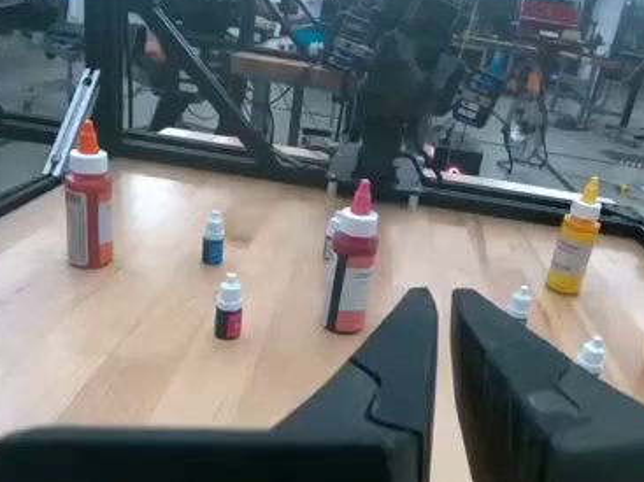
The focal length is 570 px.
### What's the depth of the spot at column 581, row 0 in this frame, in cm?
422.3 centimetres.

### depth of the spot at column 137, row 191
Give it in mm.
682 millimetres.

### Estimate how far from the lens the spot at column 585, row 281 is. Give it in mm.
598 millimetres.

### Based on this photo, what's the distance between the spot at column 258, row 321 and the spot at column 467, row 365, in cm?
37.1 centimetres.

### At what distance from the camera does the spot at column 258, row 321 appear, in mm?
451 millimetres.

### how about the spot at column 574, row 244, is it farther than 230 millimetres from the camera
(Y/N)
Y.

